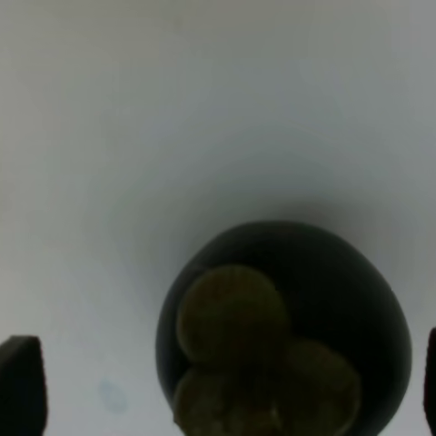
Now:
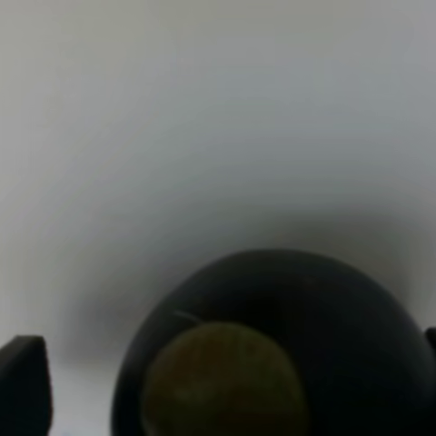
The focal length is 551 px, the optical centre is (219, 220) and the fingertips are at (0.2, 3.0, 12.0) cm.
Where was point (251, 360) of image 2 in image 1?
[244, 285]
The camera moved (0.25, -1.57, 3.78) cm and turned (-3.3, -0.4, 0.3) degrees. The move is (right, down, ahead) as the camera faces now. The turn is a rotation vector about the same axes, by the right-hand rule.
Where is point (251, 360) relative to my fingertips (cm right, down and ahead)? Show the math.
Same point in image 1: (244, 285)
Lens distortion: small
With the camera's turn undone = (244, 285) rotated by (3.3, 0.4, -0.3) degrees = (248, 253)
Shift in y = 253 - 360 = -107 px
Pixels from centre = 253 - 220 = 33 px
Depth = (focal length * move down - pixels from centre * move ahead) / shift = (551 * (-1.57) - 33 * 3.78) / (-107) = (-865.07 - 124.74) / (-107) = -989.81 / (-107) = 9.3 cm
Right of the camera = (x - centre x) * depth / focal length = (251 - 219) * 9.3 / 551 = 0.5 cm
Down from the camera = (y - centre y) * depth / focal length = (360 - 220) * 9.3 / 551 = 2.4 cm
From the fingertips = (right, down, depth) - fingertips = (0.5, 2.4, 9.3) - (0.2, 3.0, 12.0) = (0.3, -0.6, -2.7) cm
Is that point where the fingertips would close? maybe
